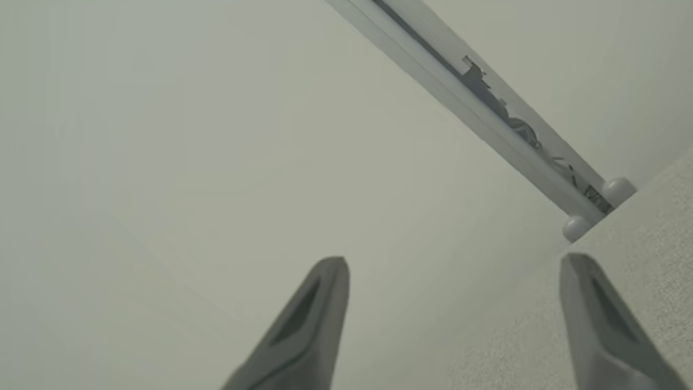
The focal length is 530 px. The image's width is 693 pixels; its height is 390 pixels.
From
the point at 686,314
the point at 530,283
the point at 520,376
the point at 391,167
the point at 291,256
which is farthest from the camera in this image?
the point at 291,256

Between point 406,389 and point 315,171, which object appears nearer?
point 406,389

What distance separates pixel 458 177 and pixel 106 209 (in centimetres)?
51.9

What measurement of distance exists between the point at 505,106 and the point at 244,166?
36.8 cm

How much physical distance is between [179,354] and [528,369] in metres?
0.736

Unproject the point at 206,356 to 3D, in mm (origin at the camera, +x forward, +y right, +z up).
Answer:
(936, -234, -275)

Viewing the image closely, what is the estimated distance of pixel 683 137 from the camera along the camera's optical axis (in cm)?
62.6

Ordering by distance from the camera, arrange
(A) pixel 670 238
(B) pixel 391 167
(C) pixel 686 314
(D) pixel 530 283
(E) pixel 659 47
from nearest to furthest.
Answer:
(C) pixel 686 314, (A) pixel 670 238, (D) pixel 530 283, (E) pixel 659 47, (B) pixel 391 167

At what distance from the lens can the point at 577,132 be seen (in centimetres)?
66.0

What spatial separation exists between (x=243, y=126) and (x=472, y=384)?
0.485 meters

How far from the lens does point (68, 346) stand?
0.982 m

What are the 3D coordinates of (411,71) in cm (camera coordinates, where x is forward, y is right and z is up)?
(67.2, 8.1, 15.6)

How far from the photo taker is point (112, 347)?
0.966 metres

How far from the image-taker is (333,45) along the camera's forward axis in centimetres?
67.9

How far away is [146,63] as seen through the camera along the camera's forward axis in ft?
2.429

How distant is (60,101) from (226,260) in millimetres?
303

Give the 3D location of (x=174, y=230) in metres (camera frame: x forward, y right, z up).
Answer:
(0.842, -0.251, -0.055)

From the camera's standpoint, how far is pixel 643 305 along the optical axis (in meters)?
0.291

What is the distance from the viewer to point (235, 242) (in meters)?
0.830

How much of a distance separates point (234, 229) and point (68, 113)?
26.1 centimetres

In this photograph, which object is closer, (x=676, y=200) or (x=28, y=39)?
(x=676, y=200)

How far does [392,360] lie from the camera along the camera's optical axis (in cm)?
86.6
